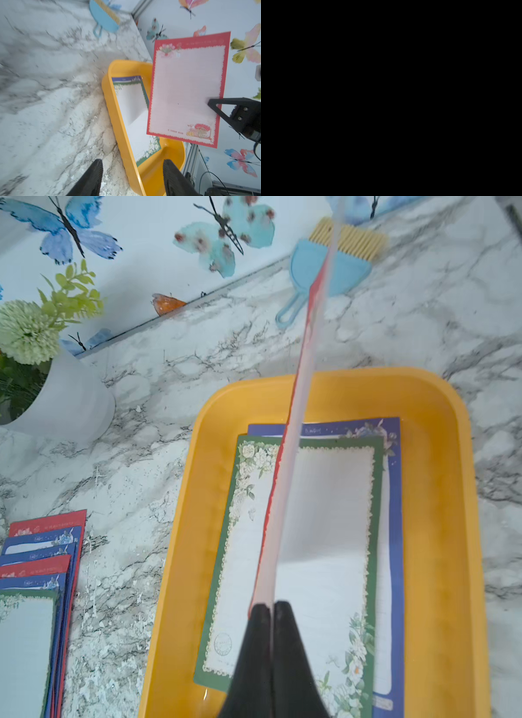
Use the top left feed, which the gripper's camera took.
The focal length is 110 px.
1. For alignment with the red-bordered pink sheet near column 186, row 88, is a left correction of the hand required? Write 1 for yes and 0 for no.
0
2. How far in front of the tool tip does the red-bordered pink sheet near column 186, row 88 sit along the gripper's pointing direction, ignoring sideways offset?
about 18.3 centimetres
